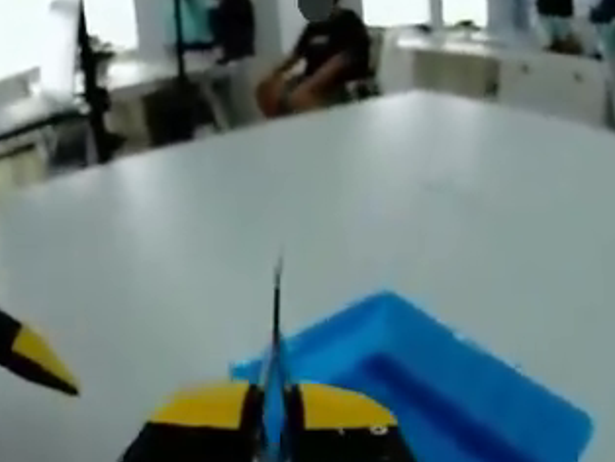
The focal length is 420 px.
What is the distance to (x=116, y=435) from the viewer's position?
0.749ft

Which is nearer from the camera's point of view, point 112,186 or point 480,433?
point 480,433

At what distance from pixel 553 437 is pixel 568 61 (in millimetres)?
2634

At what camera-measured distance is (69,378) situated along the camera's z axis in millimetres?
200

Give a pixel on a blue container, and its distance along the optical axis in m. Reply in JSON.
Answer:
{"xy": [490, 408], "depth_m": 0.214}

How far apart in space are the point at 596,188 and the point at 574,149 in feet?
0.652

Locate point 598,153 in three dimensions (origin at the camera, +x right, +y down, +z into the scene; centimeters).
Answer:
(57.2, -12.8, 65.5)

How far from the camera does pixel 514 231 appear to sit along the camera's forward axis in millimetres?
436

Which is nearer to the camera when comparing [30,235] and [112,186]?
[30,235]

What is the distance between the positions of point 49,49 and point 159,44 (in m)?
3.430

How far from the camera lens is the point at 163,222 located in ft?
1.629

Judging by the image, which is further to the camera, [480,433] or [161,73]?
[161,73]

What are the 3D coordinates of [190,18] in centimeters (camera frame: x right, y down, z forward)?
(-53.1, -97.8, 168.3)

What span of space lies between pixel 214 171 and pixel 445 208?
35.8 cm

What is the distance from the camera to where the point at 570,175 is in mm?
572

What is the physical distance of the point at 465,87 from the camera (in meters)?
2.804

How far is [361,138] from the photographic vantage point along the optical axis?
0.763m

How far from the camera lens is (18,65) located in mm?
3086
